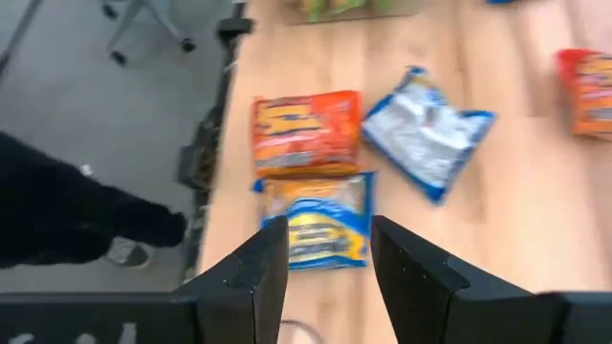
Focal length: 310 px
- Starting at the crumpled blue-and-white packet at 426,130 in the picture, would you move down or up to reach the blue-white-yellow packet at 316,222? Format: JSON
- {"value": "down"}
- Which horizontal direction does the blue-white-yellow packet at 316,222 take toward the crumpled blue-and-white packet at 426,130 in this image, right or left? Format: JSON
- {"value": "right"}
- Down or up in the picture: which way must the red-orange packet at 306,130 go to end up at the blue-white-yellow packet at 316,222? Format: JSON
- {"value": "down"}
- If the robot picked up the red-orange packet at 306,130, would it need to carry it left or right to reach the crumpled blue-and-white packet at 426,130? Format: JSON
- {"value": "right"}
